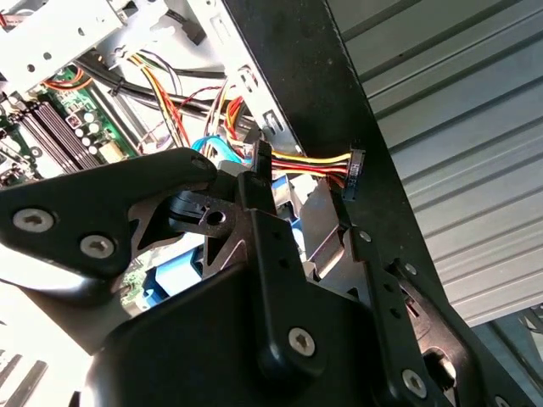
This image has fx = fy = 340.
From this vantage point, how far off is the small black plug at [355, 168]?
A: 6 inches B: 11 inches
A
What's the distance to the spot at pixel [318, 38] from the camera position?
A: 5 inches B: 3 inches
A
camera-to-spot at pixel [179, 264] minus camera-to-spot at pixel [271, 218]?
A: 12 inches B: 7 inches C: 5 inches D: 18 inches
C
Please identify which of the spot at pixel [389, 354] and the spot at pixel [527, 280] is nearest the camera.
A: the spot at pixel [389, 354] B: the spot at pixel [527, 280]
A
Of the spot at pixel [33, 239] and the spot at pixel [221, 226], is the latter farther from the camera?
A: No B: Yes
B
Measure how far the spot at pixel [179, 264] and the small black plug at [355, 168] are from each other.
A: 7 inches B: 5 inches
B
